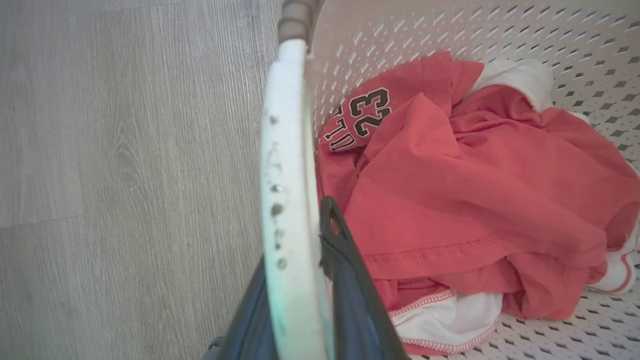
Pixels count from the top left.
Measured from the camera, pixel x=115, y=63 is 36.3 cm away.
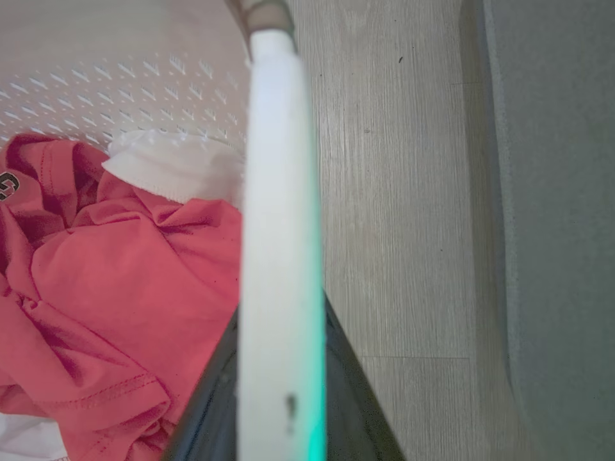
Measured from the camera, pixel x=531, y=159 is 19.0 cm away.
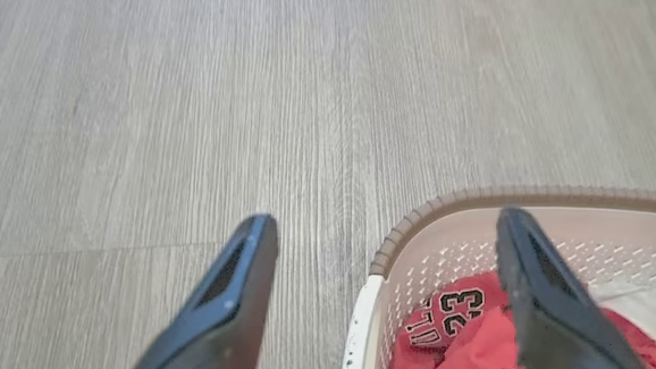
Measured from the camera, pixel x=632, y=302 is 36.1 cm away.
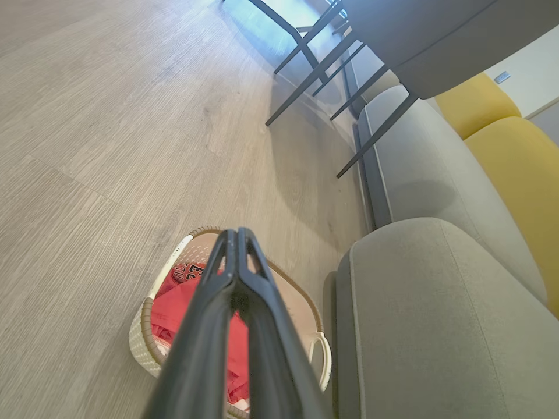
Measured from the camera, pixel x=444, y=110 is 200.6 cm away.
